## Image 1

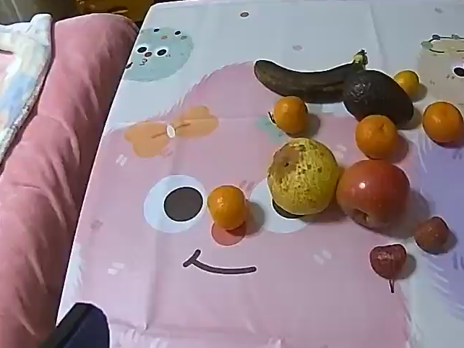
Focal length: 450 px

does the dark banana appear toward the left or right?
right

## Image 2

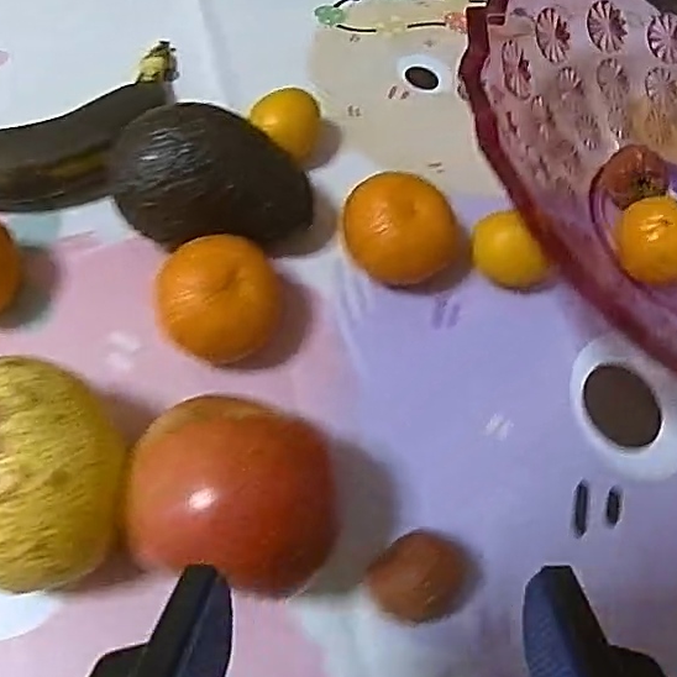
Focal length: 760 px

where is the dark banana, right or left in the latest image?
left

